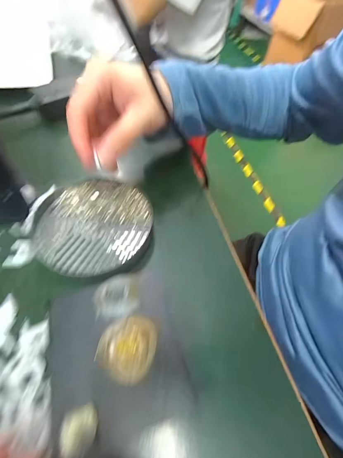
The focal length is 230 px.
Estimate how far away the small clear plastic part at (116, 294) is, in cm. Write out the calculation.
Opposite edges: (92, 298), (139, 298)
True size ≈ 3.8 cm
Size in pixels = 139 - 92 = 47 px
Distance from the camera = focal length · true size / size in pixels = 230 · 3.8 / 47 = 18.6 cm
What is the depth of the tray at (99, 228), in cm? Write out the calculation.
Opposite edges: (31, 228), (152, 228)
True size ≈ 12.3 cm
Size in pixels = 152 - 31 = 121 px
Distance from the camera = focal length · true size / size in pixels = 230 · 12.3 / 121 = 23.4 cm
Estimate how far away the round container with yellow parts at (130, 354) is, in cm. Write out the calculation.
Opposite edges: (127, 316), (127, 384)
True size ≈ 4.8 cm
Size in pixels = 384 - 316 = 68 px
Distance from the camera = focal length · true size / size in pixels = 230 · 4.8 / 68 = 16.2 cm
